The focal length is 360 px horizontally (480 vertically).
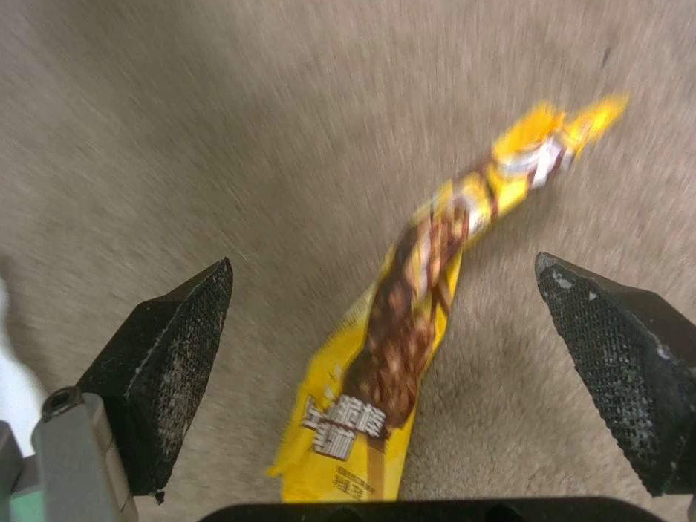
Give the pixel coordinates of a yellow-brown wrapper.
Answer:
(410, 318)

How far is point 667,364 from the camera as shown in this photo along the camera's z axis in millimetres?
72

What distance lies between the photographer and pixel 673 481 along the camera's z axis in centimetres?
7.3

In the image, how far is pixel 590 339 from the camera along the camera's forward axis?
0.095 metres

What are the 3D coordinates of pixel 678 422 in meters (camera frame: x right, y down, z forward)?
(0.066, 0.024, 0.071)

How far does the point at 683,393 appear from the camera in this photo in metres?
0.070

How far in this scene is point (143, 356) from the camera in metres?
0.076

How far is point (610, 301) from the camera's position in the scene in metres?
0.087

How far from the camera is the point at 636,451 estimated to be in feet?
0.266

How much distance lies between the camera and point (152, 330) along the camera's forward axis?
0.270 ft
